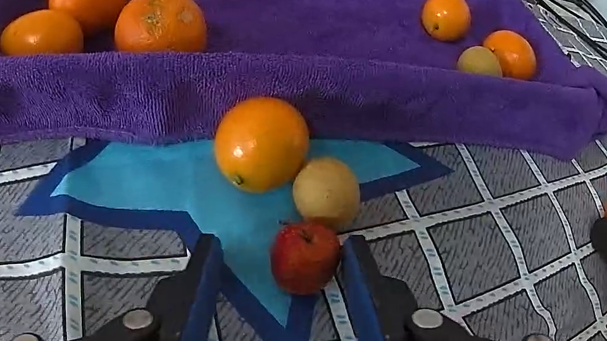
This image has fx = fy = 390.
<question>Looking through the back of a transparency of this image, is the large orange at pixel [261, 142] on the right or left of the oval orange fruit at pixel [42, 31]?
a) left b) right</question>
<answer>a</answer>
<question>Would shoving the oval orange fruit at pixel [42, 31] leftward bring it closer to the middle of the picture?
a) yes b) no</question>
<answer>b</answer>
